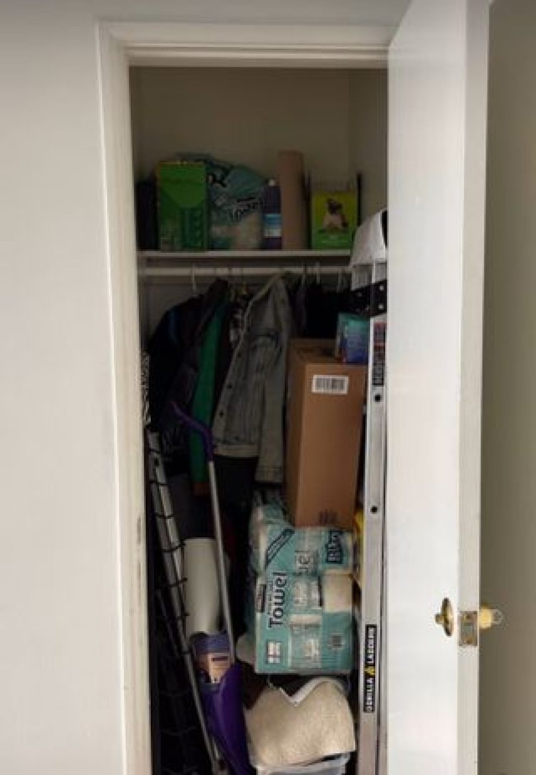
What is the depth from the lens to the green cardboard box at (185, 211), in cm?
277.0
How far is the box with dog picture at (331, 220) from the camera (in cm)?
282.8
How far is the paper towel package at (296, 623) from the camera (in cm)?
213.1
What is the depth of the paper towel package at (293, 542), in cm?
213.7
